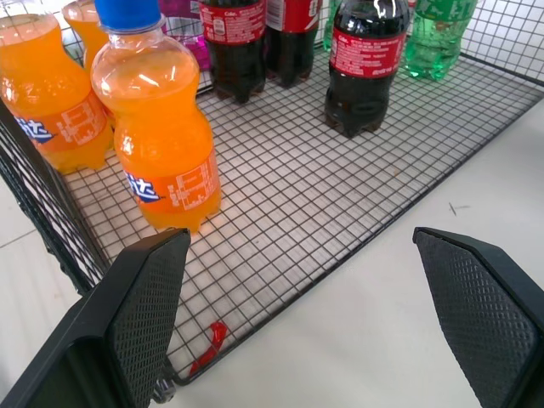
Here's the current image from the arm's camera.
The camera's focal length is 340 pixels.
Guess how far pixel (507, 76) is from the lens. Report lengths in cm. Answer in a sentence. From the lens, pixel (507, 76) is about 40.4cm away.
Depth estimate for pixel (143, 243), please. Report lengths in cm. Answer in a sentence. Pixel (143, 243) has a depth from the camera of 8.5cm.
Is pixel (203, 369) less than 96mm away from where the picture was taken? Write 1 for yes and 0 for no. 0
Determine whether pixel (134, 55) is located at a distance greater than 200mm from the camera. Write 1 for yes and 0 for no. 0
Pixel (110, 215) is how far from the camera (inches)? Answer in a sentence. The camera sees pixel (110, 215) at a depth of 10.6in.
